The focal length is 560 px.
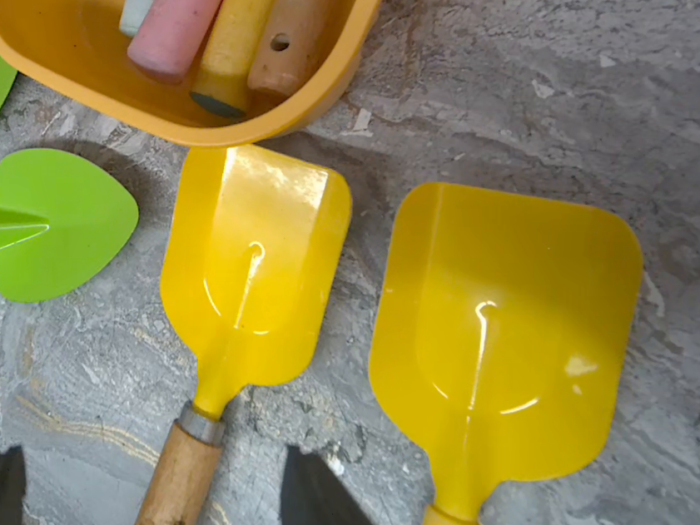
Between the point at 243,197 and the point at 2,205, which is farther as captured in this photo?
the point at 2,205

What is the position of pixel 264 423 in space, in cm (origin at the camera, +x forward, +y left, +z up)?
(24.1, 3.7, -6.1)

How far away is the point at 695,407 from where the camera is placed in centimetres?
22.3

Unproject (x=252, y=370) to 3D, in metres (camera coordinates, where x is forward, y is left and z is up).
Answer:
(0.235, 0.040, -0.041)

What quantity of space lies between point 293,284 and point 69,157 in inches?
4.65

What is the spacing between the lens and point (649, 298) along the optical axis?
0.223 m

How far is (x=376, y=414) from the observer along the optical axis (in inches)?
9.29

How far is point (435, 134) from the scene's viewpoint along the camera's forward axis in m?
0.228

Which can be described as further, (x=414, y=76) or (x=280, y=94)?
(x=414, y=76)

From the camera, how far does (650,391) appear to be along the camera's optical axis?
0.736ft

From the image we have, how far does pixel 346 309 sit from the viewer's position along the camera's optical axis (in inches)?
9.26

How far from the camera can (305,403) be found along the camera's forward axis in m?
0.239

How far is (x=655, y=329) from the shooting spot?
8.79 inches

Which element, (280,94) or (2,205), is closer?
(280,94)

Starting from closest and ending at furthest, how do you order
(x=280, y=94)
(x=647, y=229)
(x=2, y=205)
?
(x=280, y=94) → (x=647, y=229) → (x=2, y=205)

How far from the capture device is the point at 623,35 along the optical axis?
0.219 m

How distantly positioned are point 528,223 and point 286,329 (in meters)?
0.090

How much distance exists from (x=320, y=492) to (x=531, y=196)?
0.160m

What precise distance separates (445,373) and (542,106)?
94 millimetres

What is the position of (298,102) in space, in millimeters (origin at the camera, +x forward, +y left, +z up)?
(171, 15, 45)

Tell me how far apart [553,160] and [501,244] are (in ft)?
0.117

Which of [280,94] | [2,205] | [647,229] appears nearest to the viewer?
[280,94]

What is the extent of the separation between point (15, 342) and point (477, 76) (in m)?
0.239
